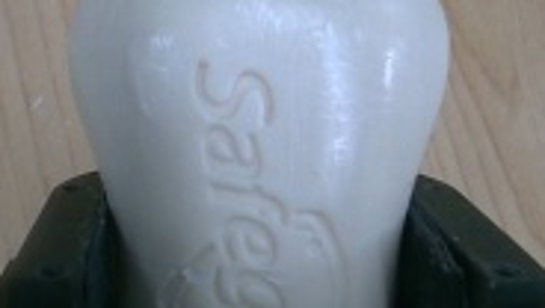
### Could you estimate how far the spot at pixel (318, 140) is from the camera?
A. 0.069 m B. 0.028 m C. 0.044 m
A

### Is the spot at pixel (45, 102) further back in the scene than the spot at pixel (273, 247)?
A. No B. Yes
B

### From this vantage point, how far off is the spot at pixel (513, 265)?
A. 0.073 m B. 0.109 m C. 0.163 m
A

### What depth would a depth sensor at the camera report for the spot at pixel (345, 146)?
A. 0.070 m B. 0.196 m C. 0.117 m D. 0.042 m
A

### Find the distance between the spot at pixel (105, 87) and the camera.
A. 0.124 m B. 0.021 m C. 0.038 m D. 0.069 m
D

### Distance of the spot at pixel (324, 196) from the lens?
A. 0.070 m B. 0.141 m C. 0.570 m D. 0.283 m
A

